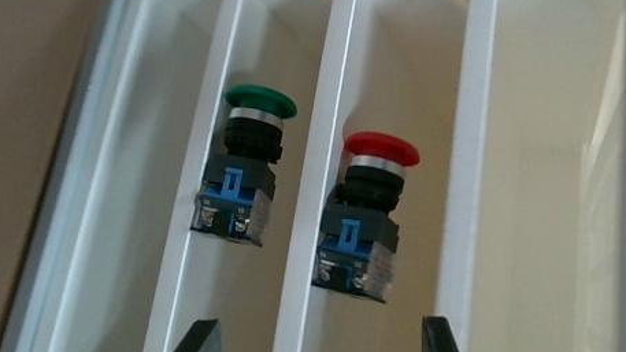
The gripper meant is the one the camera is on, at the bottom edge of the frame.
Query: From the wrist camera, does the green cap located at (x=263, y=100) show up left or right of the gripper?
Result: Left.
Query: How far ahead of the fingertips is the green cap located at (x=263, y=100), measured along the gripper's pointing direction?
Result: About 11.1 centimeters.
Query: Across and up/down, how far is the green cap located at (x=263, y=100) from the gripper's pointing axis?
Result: 3.7 centimeters to the left, 7.4 centimeters up.
